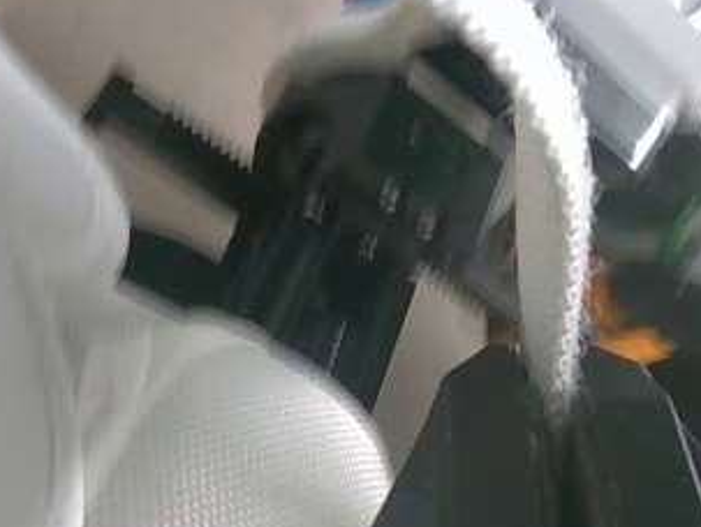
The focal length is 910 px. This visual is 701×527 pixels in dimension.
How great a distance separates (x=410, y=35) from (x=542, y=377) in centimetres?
12.3

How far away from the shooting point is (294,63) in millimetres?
206

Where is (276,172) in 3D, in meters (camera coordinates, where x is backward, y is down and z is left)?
(-0.204, -0.020, 0.016)

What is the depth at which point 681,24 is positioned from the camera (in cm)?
14.8

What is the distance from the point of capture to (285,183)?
20.1 cm

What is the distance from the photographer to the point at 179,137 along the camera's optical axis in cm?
20.8

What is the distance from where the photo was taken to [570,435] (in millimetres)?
70

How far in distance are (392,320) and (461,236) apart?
27 millimetres

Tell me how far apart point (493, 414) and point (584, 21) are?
0.305ft

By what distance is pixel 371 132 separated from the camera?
185 mm

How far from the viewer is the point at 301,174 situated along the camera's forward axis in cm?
19.7

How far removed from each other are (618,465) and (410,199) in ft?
0.407

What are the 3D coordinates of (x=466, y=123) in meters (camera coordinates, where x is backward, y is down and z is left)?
(-0.187, -0.028, -0.024)

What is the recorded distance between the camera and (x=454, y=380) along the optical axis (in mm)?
77

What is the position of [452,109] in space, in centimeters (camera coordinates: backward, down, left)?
(-18.6, -3.1, -2.1)

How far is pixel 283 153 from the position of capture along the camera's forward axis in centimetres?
20.3
